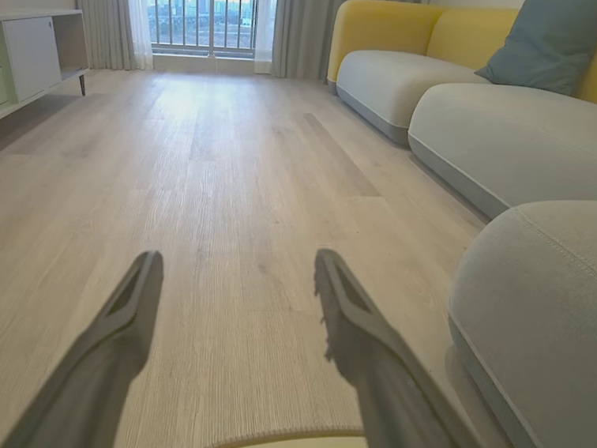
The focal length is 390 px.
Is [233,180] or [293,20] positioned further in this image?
[293,20]

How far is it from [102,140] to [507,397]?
5.638 ft

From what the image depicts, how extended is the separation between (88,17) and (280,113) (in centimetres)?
190.9

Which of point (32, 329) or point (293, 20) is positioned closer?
point (32, 329)

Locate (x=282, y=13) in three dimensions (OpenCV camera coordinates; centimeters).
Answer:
(-14.0, -178.2, 323.0)

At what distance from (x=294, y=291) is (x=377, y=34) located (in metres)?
2.379

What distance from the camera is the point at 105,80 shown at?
8.915 feet

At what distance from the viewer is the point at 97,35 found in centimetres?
292.4

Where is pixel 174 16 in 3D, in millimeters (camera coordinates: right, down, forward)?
(-1056, -1779, 3159)

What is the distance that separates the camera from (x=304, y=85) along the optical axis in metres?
3.166

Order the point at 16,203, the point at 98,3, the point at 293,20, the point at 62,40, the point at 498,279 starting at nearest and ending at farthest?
the point at 498,279 < the point at 16,203 < the point at 62,40 < the point at 98,3 < the point at 293,20

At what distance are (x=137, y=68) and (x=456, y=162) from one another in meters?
2.800

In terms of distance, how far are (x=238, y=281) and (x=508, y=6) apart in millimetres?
2599

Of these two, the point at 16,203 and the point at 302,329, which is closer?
the point at 302,329

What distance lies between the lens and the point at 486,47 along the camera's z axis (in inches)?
84.56

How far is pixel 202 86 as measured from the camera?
2.796 m

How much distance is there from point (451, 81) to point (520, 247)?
143.5cm

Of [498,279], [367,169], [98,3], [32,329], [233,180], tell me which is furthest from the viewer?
[98,3]

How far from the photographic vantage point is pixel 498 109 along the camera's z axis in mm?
1313

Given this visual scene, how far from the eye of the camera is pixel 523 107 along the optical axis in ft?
4.244

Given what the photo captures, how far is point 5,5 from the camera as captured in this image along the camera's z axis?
179.7 centimetres

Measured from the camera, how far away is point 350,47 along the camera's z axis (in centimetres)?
274.4

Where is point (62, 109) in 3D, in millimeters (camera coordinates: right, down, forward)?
(-1326, -648, 2014)
